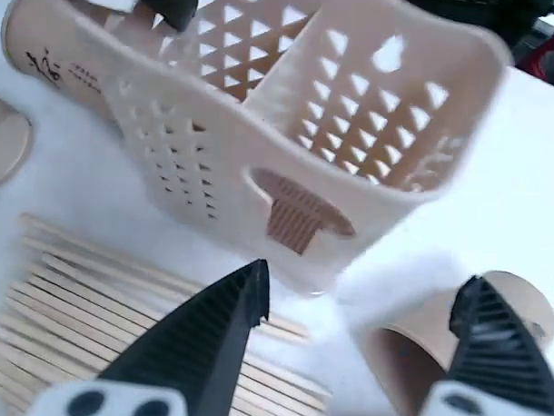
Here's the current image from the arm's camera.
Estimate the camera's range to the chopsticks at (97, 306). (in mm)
Roughly 247 mm from the viewpoint.
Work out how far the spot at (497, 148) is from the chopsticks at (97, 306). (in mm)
~309 mm
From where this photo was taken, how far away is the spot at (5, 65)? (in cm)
It's about 30 cm away.
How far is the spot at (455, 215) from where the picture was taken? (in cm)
30 cm from the camera.
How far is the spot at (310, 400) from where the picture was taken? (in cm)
24 cm or so.
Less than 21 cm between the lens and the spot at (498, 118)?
nope
